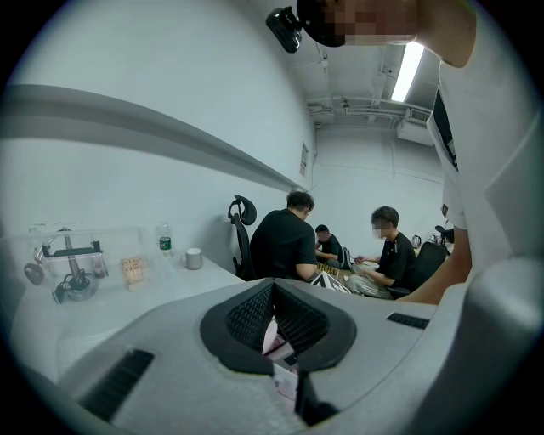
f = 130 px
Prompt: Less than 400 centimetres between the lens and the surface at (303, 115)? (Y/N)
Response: Y

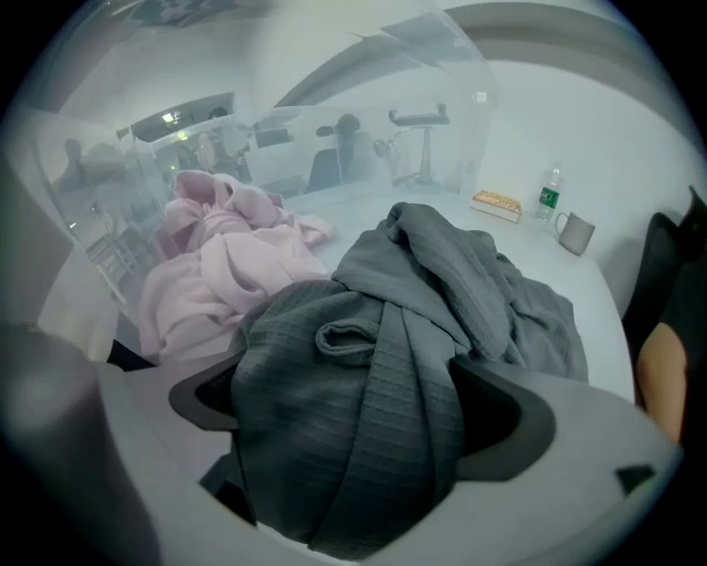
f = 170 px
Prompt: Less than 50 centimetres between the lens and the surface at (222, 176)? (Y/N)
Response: Y

